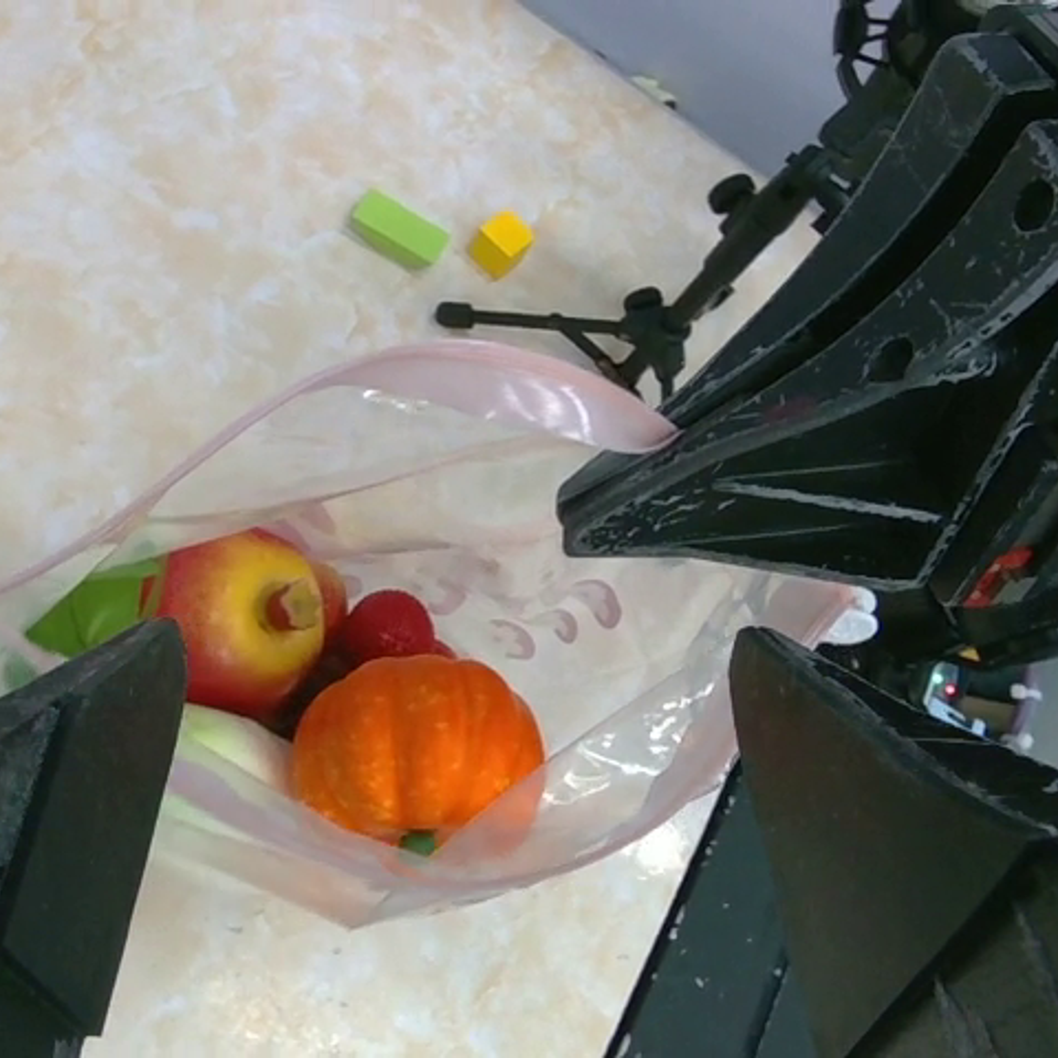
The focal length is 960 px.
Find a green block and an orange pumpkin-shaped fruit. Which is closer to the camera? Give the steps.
Green block: at (404, 236), depth ≈ 54.7 cm
Orange pumpkin-shaped fruit: at (417, 743), depth ≈ 27.6 cm
Comparison: 27.6 < 54.7
Answer: orange pumpkin-shaped fruit
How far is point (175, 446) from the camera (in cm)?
48.3
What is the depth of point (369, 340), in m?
0.535
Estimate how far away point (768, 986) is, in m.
0.472
